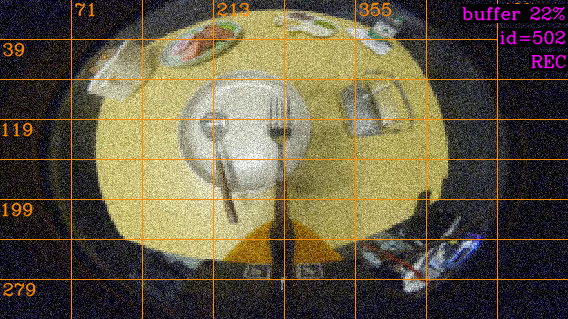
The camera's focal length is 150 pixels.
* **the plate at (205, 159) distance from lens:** 23.1 cm.
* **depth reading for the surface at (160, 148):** 23.3 cm.
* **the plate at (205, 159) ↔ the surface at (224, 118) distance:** 8.4 cm.
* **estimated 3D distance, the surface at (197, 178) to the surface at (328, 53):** 41.5 cm.
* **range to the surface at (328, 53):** 26.7 cm.
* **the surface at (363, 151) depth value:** 26.9 cm.
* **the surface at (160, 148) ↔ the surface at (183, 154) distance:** 9.3 cm.
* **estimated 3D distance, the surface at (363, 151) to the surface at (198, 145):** 29.7 cm.
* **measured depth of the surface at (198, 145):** 23.0 cm.
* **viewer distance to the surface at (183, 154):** 20.6 cm.
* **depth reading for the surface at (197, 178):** 24.3 cm.
